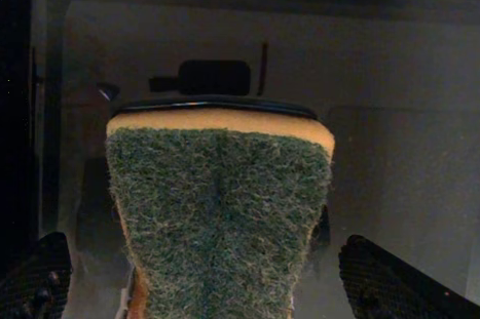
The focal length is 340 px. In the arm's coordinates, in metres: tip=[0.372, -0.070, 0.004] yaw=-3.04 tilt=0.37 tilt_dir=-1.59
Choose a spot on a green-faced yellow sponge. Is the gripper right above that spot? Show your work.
Green-faced yellow sponge: at (219, 205)
Going straight down, the gripper lands at: (202, 252)
Offset right in the image ≈ 0.003 m
Offset up in the image ≈ 0.017 m
Image right, in the arm's axes = (cos(yaw), sin(yaw)) = (cos(-3.04), sin(-3.04)) = (-0.995, -0.101)
Image up, in the arm's axes = (-sin(yaw), cos(yaw)) = (0.101, -0.995)
Move = offset right · image right + offset up · image up = 0.003 · (-0.995, -0.101) + 0.017 · (0.101, -0.995) = (-0.001, -0.017) m
Goal = tip + move = (0.372, -0.070) + (-0.001, -0.017) = (0.371, -0.087) m
Distance to move = √((-0.001)² + (-0.017)²) = 0.017 m
Lined up (within 0.02 m)? 0.017 < 0.02, so yes
